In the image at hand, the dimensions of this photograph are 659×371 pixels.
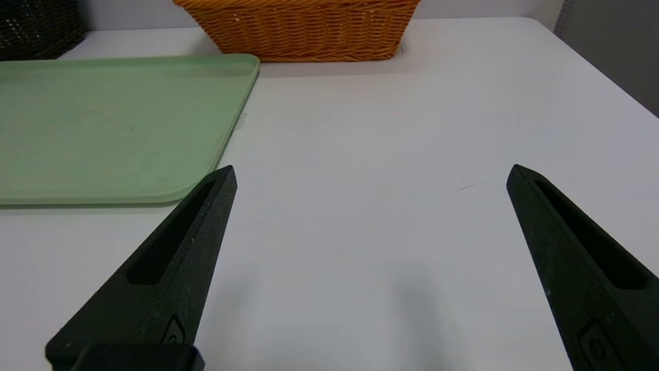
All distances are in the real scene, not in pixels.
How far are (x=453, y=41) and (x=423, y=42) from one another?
42 millimetres

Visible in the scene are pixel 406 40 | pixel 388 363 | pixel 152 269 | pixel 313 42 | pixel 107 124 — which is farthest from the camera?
pixel 406 40

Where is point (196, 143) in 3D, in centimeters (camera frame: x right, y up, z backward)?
(-12.2, 3.9, -32.9)

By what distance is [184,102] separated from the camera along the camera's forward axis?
1.281ft

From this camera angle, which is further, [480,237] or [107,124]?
[107,124]

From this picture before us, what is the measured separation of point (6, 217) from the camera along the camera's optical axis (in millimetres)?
270

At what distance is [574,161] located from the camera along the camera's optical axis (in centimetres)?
28.2

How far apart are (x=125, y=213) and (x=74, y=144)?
0.130 metres

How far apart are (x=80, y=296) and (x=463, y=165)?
28.1cm

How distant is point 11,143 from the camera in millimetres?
347

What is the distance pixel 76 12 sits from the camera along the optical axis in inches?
22.25

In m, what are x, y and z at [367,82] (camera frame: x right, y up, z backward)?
(0.044, 0.119, -0.411)

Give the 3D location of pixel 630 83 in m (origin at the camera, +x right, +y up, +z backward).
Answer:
(0.607, 0.206, -0.694)

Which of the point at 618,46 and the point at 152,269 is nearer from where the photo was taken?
the point at 152,269

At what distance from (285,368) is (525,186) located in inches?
5.52

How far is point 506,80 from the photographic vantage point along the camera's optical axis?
0.397 meters

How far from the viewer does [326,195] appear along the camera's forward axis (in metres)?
0.267

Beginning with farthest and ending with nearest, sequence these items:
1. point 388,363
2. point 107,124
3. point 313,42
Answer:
1. point 313,42
2. point 107,124
3. point 388,363

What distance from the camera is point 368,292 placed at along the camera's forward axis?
20.3cm

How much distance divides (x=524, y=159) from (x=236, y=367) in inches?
10.27

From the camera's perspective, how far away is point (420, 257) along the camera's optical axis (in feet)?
0.721

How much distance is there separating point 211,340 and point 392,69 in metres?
0.361

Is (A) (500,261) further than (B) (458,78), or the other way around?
(B) (458,78)
